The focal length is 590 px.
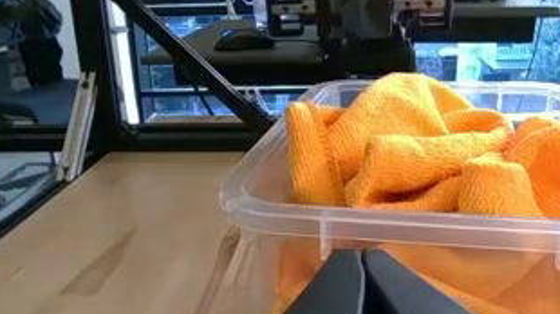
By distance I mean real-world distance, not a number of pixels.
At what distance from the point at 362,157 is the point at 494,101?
18.3 cm

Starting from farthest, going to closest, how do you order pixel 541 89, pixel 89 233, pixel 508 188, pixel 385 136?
pixel 89 233 > pixel 541 89 > pixel 385 136 > pixel 508 188

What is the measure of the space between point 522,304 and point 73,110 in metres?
0.661

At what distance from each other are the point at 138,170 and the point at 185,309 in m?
0.336

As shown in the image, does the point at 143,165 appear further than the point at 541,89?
Yes

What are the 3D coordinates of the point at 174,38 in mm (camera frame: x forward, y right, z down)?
(787, -138, -155)

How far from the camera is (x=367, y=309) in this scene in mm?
85

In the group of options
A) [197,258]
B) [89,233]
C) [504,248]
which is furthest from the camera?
[89,233]

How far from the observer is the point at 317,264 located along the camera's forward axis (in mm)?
234

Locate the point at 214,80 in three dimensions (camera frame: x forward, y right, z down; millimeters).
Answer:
(787, -86, -101)

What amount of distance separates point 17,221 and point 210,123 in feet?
1.057

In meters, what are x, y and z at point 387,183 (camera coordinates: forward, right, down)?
(0.262, 0.049, 0.012)

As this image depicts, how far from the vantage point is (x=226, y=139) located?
0.804m

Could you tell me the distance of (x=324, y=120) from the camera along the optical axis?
304mm

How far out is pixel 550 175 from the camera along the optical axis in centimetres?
26.9

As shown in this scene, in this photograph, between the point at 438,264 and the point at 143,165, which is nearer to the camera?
the point at 438,264

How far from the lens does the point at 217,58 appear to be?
116.4 cm

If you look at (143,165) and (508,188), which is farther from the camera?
(143,165)

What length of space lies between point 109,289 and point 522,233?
354 millimetres

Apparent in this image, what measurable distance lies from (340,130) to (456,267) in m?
0.097

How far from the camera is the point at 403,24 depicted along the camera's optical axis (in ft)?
1.854

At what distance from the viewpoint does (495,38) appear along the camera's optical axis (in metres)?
1.103

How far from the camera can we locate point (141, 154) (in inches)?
31.55
